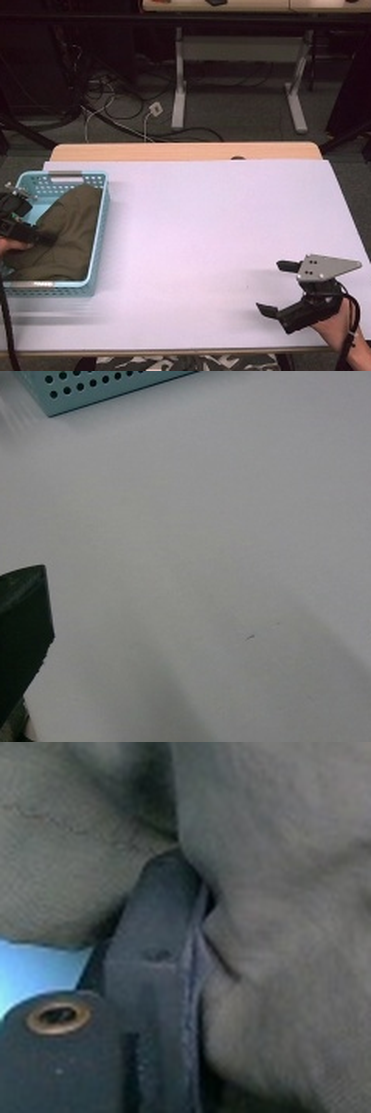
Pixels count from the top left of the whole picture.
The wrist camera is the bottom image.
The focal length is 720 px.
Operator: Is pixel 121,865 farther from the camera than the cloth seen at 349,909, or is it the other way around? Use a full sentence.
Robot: Ranking pixel 121,865 and the cloth seen at 349,909 by depth, the farther comes out as pixel 121,865.
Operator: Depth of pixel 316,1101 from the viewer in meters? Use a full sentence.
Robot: The estimated depth of pixel 316,1101 from the camera is 0.076 m.
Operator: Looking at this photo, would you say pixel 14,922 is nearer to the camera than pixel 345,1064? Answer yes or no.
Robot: No
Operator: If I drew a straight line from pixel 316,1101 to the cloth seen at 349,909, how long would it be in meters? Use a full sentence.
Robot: From pixel 316,1101 to the cloth seen at 349,909 it is 0.021 m.
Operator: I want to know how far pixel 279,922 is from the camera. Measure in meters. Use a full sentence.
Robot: The depth of pixel 279,922 is 0.082 m.
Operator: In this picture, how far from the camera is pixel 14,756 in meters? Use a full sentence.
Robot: The camera is separated from pixel 14,756 by 0.104 m.
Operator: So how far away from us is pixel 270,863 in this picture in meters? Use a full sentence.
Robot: Seen from the camera, pixel 270,863 lies at a depth of 0.081 m.
